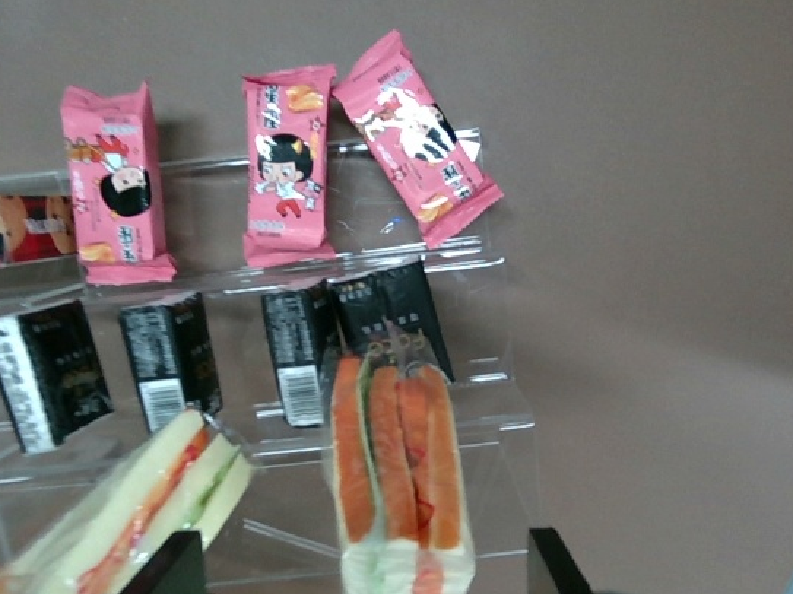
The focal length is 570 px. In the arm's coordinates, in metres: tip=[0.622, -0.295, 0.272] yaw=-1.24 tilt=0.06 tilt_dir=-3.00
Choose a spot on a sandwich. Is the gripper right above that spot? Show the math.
Sandwich: at (399, 488)
Going straight down, the gripper lands at: (383, 449)
Gap right in the image ≈ 0.007 m
Gap up in the image ≈ -0.009 m
Image right, in the arm's axes = (cos(yaw), sin(yaw)) = (cos(-1.24), sin(-1.24)) = (0.325, -0.946)
Image up, in the arm's axes = (-sin(yaw), cos(yaw)) = (0.946, 0.325)
Move = gap right * image right + gap up * image up = 0.007 * (0.325, -0.946) + (-0.009) * (0.946, 0.325) = (-0.006, -0.010) m
Target = tip + move = (0.622, -0.295) + (-0.006, -0.010) = (0.616, -0.305) m
Distance to move = sqrt((-0.006)^2 + (-0.010)^2) = 0.012 m
Lined up (within 0.02 m)? 0.012 < 0.02, so yes
